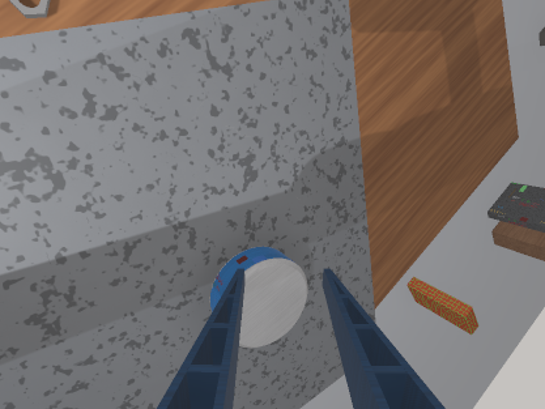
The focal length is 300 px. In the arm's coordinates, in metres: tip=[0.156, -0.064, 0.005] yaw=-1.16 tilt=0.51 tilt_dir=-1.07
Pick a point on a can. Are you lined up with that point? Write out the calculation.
Can: at (264, 294)
Spot straight below the gripper: (217, 219)
Offset right in the picture ≈ 0.026 m
Offset up in the picture ≈ -0.059 m
Picture right, in the arm's axes = (cos(yaw), sin(yaw)) = (cos(-1.16), sin(-1.16)) = (0.399, -0.917)
Picture up, in the arm's axes = (-sin(yaw), cos(yaw)) = (0.917, 0.399)
Move = offset right × picture right + offset up × picture up = 0.026 × (0.399, -0.917) + (-0.059) × (0.917, 0.399) = (-0.044, -0.047) m
New position = tip + move = (0.156, -0.064) + (-0.044, -0.047) = (0.112, -0.111) m
Distance to move = √((-0.044)² + (-0.047)²) = 0.064 m
Lined up (within 0.02 m)? 0.064 ≥ 0.02, so no
